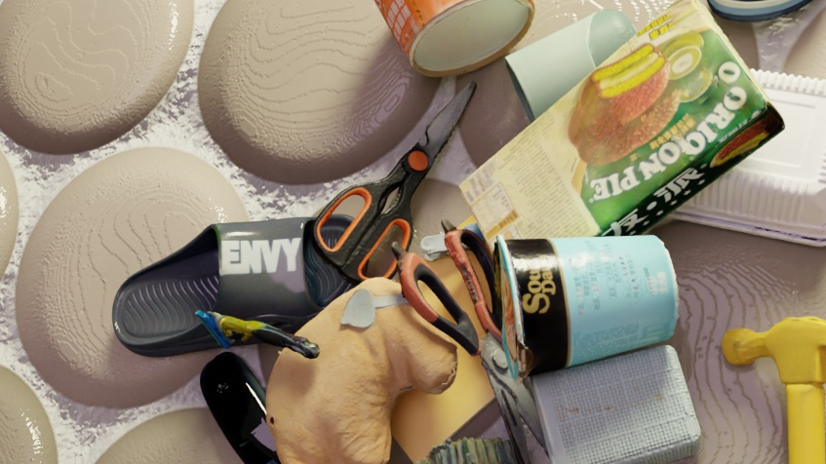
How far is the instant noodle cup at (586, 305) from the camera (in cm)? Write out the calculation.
Edge pixels: (500, 305), (678, 305)
True span parallel to the image plane ≈ 13.0 cm
Apparent span = 678 − 500 = 178 px
Focal length ≈ 890 px
Distance from the camera = focal length × true span / apparent span = 890 × 13.0 / 178 = 65.0 cm
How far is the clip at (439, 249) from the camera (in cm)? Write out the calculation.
Edge pixels: (420, 251), (481, 232)
True span parallel to the image plane ≈ 5.6 cm
Apparent span = √((481 − 420)² + (251 − 232)²) = 64 px
Distance from the camera = focal length × true span / apparent span = 890 × 5.6 / 64 = 77.9 cm
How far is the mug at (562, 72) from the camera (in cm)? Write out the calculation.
Edge pixels: (519, 100), (624, 13)
True span parallel to the image plane ≈ 11.8 cm
Apparent span = √((624 − 519)² + (100 − 13)²) = 136 px
Distance from the camera = focal length × true span / apparent span = 890 × 11.8 / 136 = 77.2 cm
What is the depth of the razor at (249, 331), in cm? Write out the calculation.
Edge pixels: (202, 324), (319, 347)
True span parallel to the image plane ≈ 10.0 cm
Apparent span = √((319 − 202)² + (347 − 324)²) = 119 px
Distance from the camera = focal length × true span / apparent span = 890 × 10.0 / 119 = 74.8 cm
